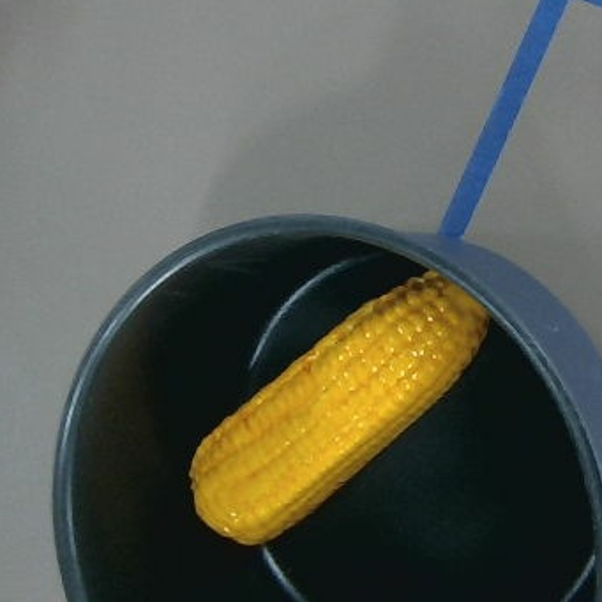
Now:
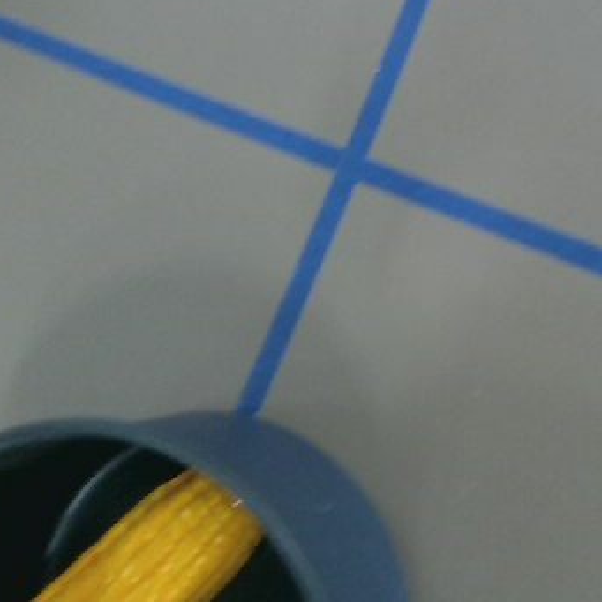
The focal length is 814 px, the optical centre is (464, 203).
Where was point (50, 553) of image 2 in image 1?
[254, 363]
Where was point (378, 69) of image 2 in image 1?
out of view
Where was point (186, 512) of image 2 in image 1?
[400, 327]
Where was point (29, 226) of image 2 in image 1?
[220, 45]
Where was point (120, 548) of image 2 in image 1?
[332, 360]
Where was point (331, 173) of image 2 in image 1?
out of view
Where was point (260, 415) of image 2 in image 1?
[467, 239]
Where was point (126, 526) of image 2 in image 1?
[336, 340]
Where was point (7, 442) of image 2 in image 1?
[238, 238]
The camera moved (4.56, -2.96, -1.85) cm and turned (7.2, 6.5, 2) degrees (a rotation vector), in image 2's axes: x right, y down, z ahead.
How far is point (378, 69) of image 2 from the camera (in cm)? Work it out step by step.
Same point in image 1: out of view, so can't triangulate
Depth by eye ≈ 32.9 cm
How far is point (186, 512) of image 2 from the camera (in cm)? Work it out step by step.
Same point in image 1: (400, 327)
Lens distortion: small
Without the rotation = (400, 327) rotated by (-7.2, -6.5, -2) degrees = (309, 441)
Shift in x = 309 − 186 = 123 px
Pixels from centre = 309 − 464 = -155 px
Depth = (focal length × move right − pixels from centre × move ahead) / shift = (814 × 4.56 − (-155) × (-1.85)) / 123 = (3711.84 − 286.75) / 123 = 3425.09 / 123 = 27.8 cm
